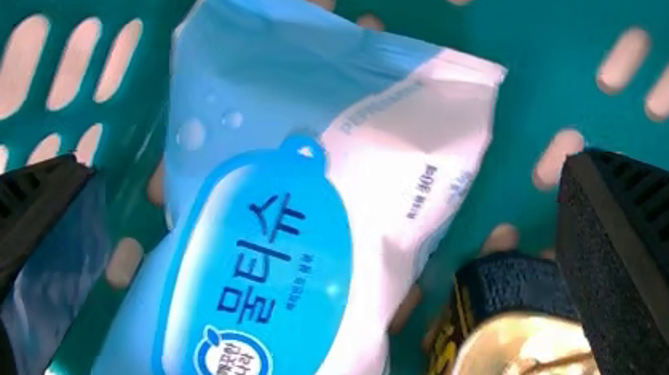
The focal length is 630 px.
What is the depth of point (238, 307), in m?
0.16
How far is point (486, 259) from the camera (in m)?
0.20
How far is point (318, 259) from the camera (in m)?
0.15
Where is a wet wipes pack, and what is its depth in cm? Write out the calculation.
Pixel: (326, 146)
Opposite edges: (164, 184), (415, 278)
Size in the image = sqrt((415 - 164)**2 + (278 - 184)**2) = 268 px
Physical size ~ 6.9 cm
Depth = focal length * physical size / size in the image = 630 * 6.9 / 268 = 16.2 cm
